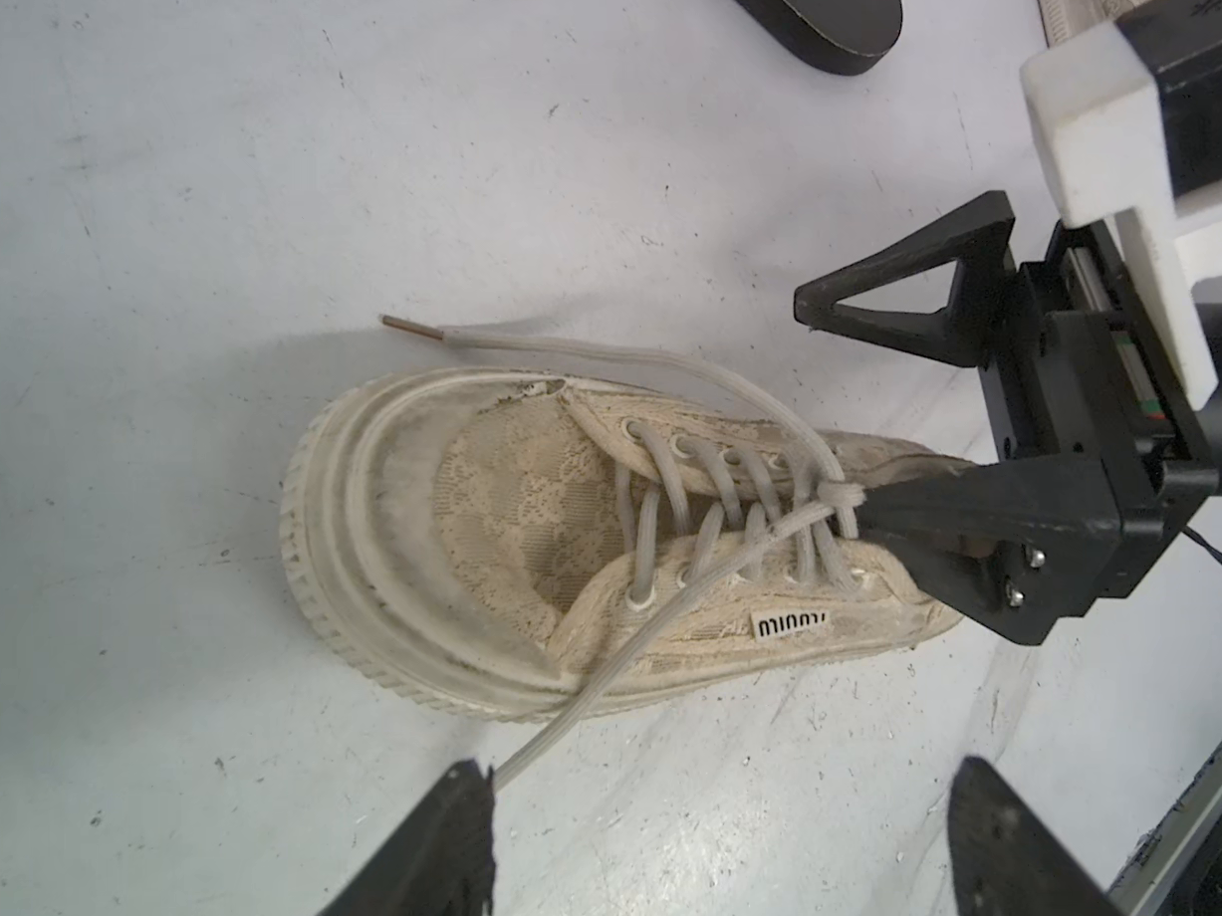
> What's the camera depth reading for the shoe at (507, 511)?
18.1 cm
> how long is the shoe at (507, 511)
17.2 cm
